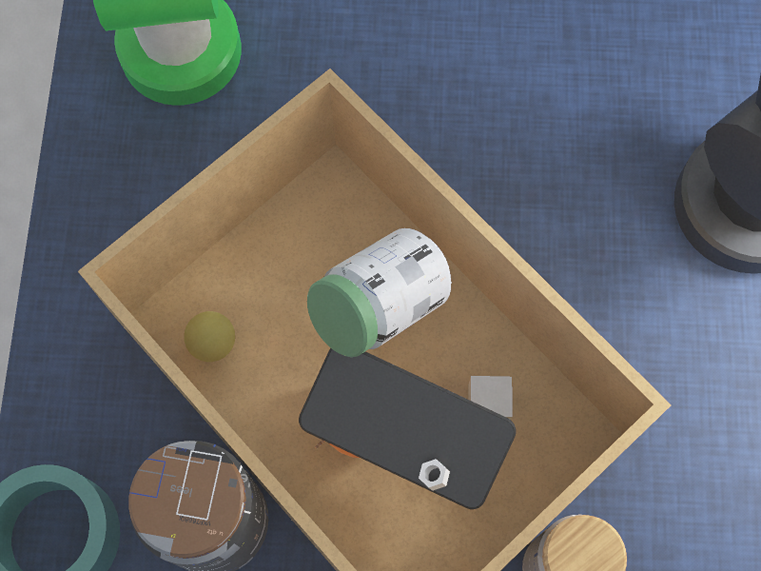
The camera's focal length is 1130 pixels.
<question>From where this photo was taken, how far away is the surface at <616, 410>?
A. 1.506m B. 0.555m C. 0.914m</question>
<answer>C</answer>
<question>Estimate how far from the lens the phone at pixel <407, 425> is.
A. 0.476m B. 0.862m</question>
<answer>B</answer>
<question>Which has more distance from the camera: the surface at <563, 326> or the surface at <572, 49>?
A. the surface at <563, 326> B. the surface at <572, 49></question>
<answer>B</answer>
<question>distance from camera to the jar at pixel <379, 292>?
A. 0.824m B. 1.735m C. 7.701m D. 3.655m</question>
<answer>A</answer>
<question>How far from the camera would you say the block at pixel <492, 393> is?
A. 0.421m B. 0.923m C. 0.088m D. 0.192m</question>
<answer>B</answer>
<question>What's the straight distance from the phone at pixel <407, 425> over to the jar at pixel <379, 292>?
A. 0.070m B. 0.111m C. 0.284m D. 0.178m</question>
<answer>B</answer>
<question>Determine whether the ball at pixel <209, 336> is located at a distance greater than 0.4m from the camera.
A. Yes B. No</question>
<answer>A</answer>
